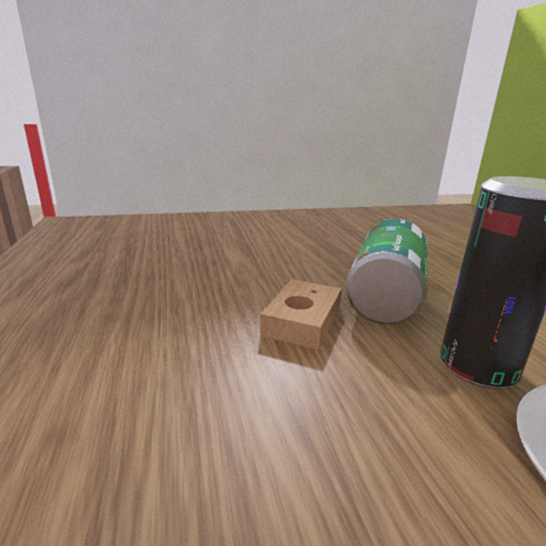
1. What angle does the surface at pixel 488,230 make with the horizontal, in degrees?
90
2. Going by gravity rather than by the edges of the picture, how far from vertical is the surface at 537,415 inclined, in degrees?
61
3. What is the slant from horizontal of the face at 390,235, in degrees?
8
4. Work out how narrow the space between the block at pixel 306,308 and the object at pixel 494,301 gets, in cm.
9
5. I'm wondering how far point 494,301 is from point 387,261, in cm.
9
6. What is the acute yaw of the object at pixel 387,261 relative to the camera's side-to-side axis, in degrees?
69
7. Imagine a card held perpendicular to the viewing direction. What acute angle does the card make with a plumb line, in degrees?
24
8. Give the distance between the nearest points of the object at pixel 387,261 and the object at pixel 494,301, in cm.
3
